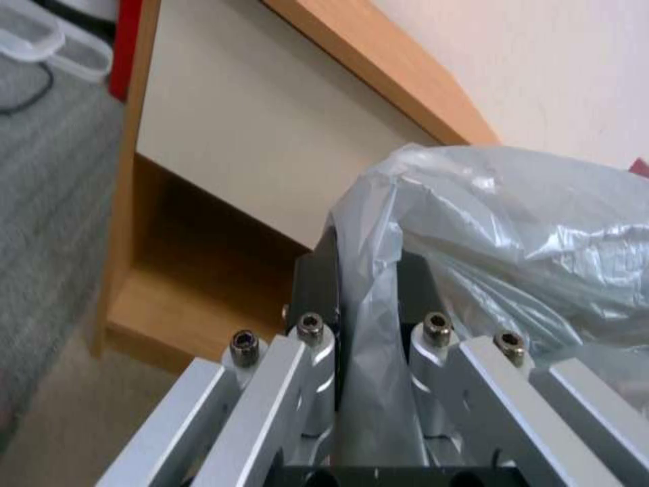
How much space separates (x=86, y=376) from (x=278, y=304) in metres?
0.289

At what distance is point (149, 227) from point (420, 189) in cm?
48.8

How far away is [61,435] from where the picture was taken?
393 millimetres

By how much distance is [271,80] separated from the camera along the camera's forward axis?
27.5cm

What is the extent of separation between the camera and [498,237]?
0.129 metres

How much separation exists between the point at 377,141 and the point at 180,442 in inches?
10.39

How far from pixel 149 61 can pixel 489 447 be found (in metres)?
0.303

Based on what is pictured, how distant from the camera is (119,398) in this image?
0.445 m

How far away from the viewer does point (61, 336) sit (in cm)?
45.0

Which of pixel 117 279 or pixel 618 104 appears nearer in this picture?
pixel 117 279

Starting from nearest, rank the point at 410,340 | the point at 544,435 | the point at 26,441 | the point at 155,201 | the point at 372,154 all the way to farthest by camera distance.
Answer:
1. the point at 544,435
2. the point at 410,340
3. the point at 372,154
4. the point at 26,441
5. the point at 155,201

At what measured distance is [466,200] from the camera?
5.01 inches

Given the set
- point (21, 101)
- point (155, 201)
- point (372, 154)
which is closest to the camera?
point (372, 154)

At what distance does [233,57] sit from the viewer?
0.266 metres

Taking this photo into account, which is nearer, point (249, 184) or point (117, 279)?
point (249, 184)

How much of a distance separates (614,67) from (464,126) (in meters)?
0.537

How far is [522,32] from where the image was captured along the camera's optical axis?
595 mm

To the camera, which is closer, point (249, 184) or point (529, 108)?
point (249, 184)

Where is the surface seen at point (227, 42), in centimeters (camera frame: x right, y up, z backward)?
(-7.7, 11.8, -26.1)

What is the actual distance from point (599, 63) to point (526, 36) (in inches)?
6.31

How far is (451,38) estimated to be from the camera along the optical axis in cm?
59.6

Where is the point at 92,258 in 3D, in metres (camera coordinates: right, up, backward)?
(-0.377, -0.020, -0.534)

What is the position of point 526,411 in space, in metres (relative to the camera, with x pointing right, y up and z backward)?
(0.039, -0.024, -0.063)
